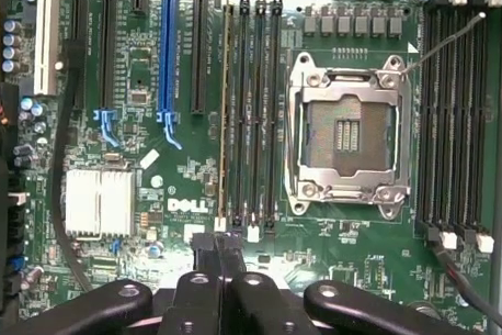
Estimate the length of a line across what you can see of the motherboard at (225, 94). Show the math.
Physical size ≈ 30.8 cm
Edges: (20, 88), (497, 102)
Apparent size = √((497 - 20)² + (102 - 88)²) = 477 px
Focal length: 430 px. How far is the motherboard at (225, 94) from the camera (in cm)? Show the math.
Depth = focal length × physical size / apparent size = 430 × 30.8 / 477 = 27.8 cm
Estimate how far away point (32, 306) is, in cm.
29.7
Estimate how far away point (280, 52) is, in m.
0.28
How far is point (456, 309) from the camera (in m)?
0.27
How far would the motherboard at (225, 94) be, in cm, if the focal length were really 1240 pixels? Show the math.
Depth = focal length × physical size / apparent size = 1240 × 30.8 / 477 = 80.1 cm
